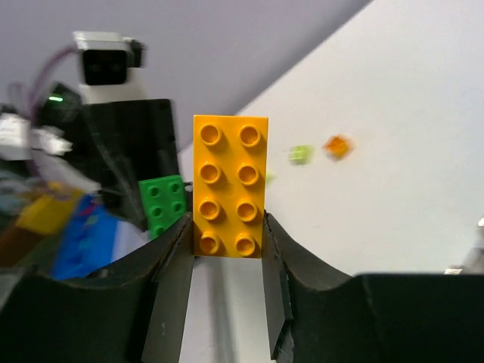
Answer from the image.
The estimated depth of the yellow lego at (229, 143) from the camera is 5 inches.
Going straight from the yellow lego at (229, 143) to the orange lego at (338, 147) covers 17 inches.
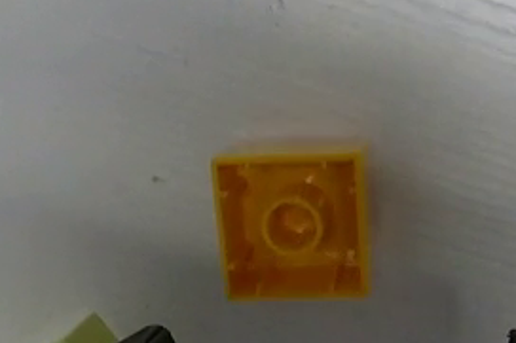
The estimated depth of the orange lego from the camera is 6 inches.
